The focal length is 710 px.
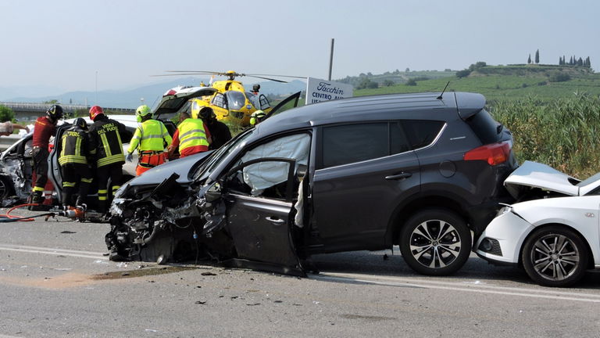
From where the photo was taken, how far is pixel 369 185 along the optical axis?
7465 mm

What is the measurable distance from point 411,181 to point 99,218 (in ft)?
20.0

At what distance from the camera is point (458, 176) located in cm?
740

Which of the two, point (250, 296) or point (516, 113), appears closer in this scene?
point (250, 296)

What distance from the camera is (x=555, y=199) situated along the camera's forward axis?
707 centimetres

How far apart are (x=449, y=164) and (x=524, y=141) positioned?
965cm

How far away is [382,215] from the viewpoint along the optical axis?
24.6 ft

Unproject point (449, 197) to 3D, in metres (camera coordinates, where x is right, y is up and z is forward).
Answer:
(1.56, -0.30, 7.45)

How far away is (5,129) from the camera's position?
1534 cm

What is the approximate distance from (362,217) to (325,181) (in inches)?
21.5

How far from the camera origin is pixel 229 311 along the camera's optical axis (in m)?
6.14

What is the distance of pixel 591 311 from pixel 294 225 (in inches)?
116

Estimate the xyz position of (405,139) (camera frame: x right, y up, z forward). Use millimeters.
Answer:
(1117, 311, 7586)

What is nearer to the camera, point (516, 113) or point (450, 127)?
point (450, 127)

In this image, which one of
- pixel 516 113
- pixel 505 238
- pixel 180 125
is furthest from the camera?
pixel 516 113

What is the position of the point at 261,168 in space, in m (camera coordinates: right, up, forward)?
(-0.42, 0.00, 7.73)

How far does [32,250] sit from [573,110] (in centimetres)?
1197

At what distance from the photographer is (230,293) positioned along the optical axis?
6805 mm

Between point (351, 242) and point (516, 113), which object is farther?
point (516, 113)

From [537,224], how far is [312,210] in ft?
7.42

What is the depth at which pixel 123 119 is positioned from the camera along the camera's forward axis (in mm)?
13227

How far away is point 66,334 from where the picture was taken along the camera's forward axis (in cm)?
540

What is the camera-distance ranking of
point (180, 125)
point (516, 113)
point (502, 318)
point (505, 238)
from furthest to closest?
point (516, 113), point (180, 125), point (505, 238), point (502, 318)
